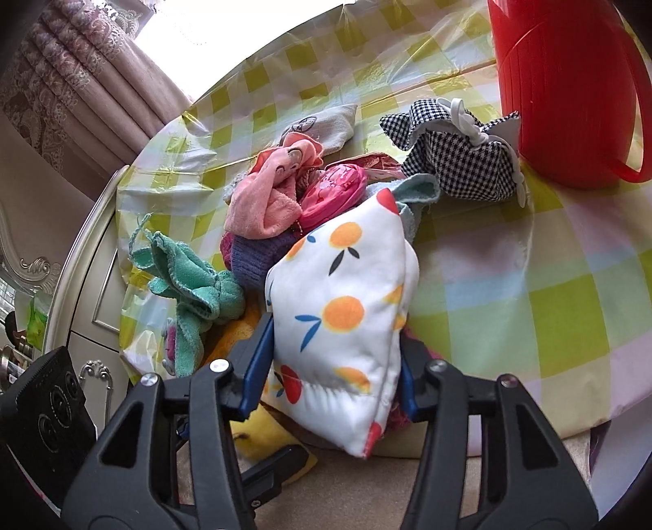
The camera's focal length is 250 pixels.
| point (329, 135) z-depth | 274 mm |
| point (530, 135) camera distance | 128 mm |
| d(point (329, 135), point (530, 135)) | 218 mm |
| sensor-to-point (426, 357) distance | 84 mm |
| point (505, 194) z distance from camera | 138 mm |
| point (250, 278) or point (187, 85) nearer camera | point (250, 278) |
